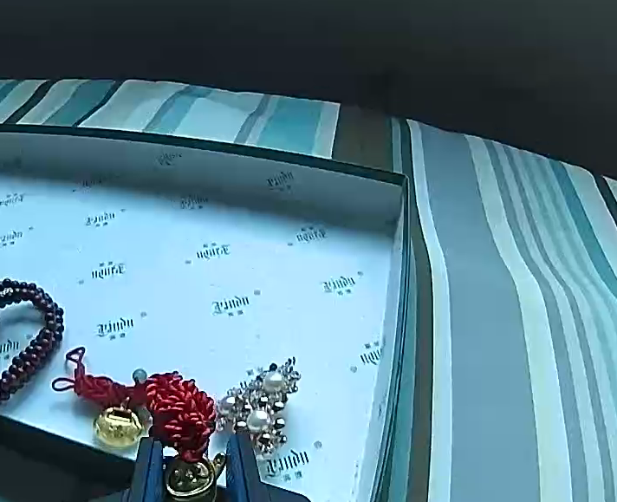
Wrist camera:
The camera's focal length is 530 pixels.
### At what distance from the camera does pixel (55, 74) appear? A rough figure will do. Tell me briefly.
The photo places pixel (55, 74) at a depth of 742 mm.

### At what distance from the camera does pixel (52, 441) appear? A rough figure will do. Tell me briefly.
The photo places pixel (52, 441) at a depth of 167 mm.

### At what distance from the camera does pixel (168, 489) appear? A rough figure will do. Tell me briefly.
The photo places pixel (168, 489) at a depth of 103 mm.

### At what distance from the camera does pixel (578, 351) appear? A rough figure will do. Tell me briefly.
The photo places pixel (578, 351) at a depth of 274 mm.

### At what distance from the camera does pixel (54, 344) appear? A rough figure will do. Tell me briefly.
The photo places pixel (54, 344) at a depth of 229 mm.

